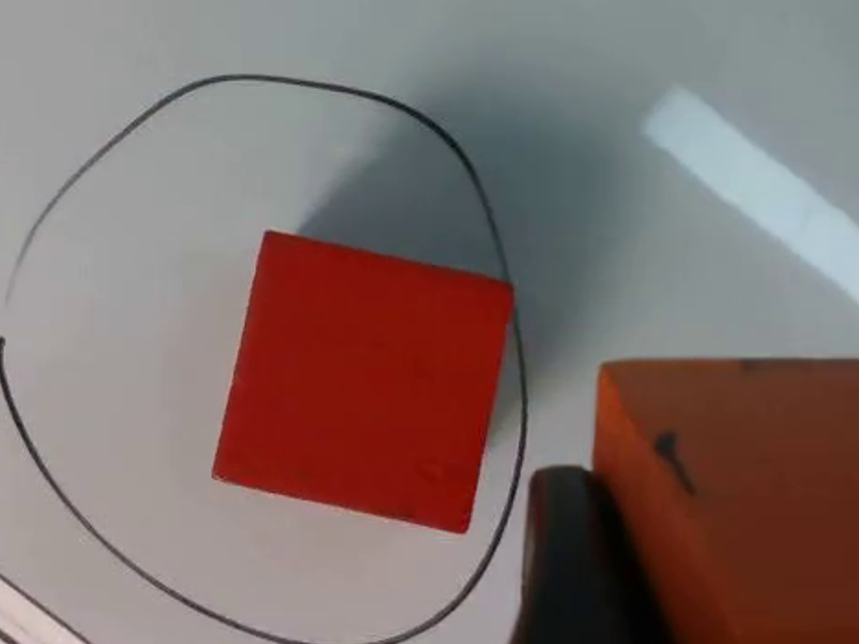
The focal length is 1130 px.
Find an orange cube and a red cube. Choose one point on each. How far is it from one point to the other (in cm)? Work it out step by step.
Orange cube: pixel (804, 503), depth ≈ 9.3 cm
Red cube: pixel (365, 378), depth ≈ 21.5 cm
Offset in the image plane ≈ 4.3 cm
Depth offset = 21.5 − 9.3 = 12.2 cm
Straight-line distance = √(offset in the image plane² + depth offset²) = √(4.3² + 12.2²) = 12.9 cm
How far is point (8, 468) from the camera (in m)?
0.264
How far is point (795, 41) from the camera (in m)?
0.278
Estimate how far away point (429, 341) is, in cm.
21.6
